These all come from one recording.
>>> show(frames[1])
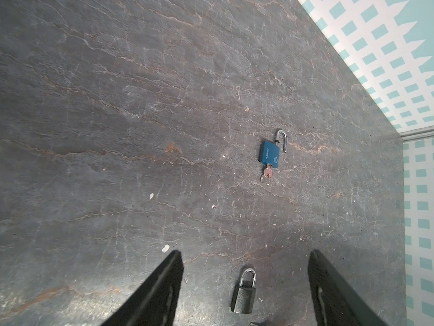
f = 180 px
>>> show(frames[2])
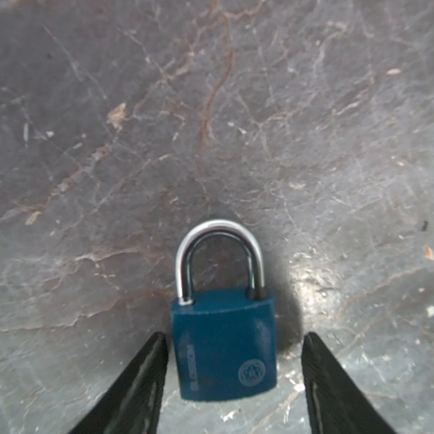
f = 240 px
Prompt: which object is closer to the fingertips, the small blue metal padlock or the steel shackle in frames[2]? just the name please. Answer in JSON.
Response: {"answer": "small blue metal padlock"}

